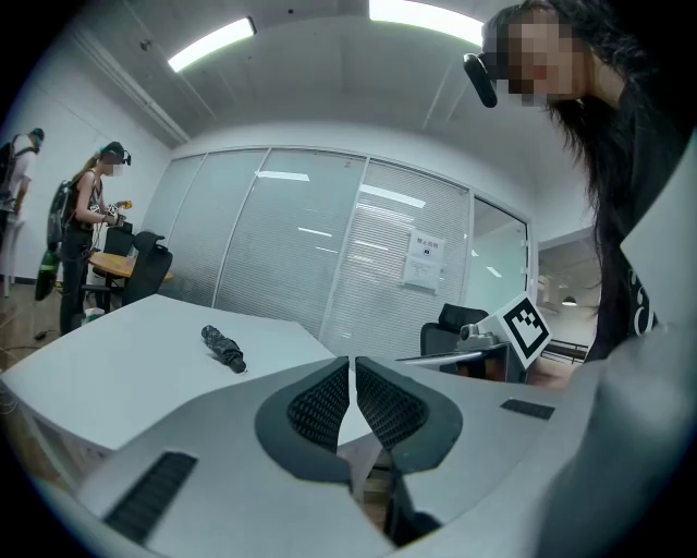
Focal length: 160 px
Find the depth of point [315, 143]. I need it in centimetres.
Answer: 137.0
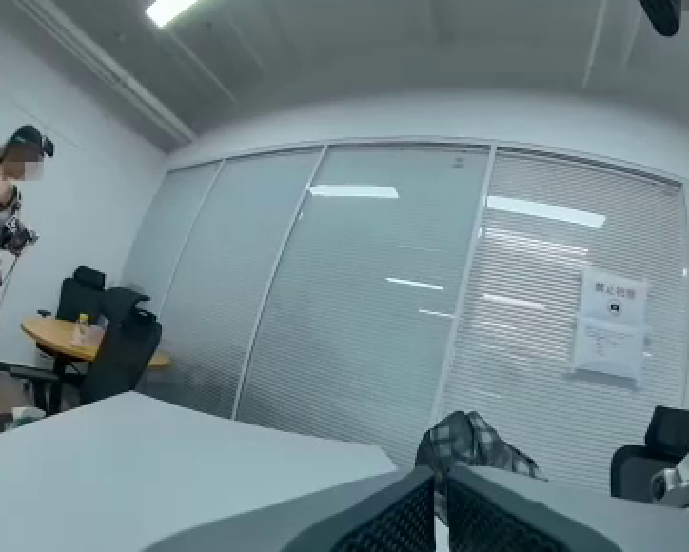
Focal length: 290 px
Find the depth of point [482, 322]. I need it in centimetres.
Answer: 108.1
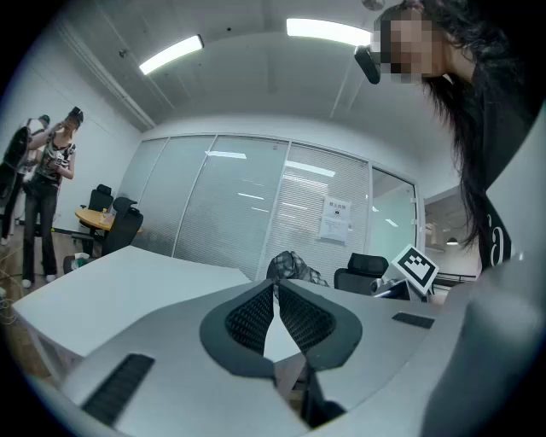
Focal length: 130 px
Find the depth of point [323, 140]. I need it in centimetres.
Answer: 147.6
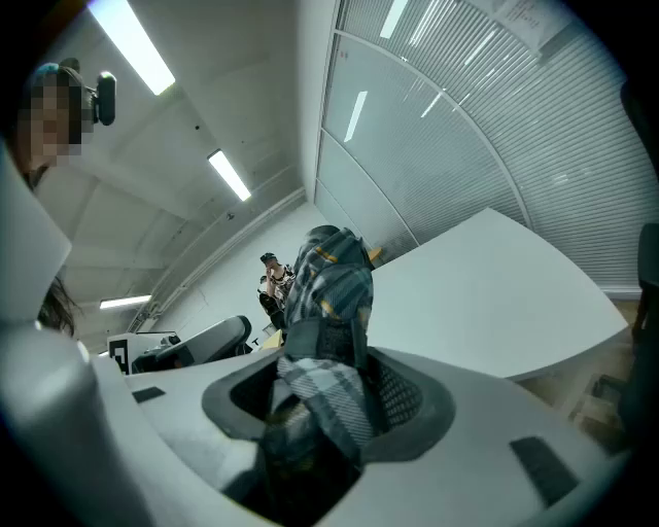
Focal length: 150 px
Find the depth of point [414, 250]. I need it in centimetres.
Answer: 102.0
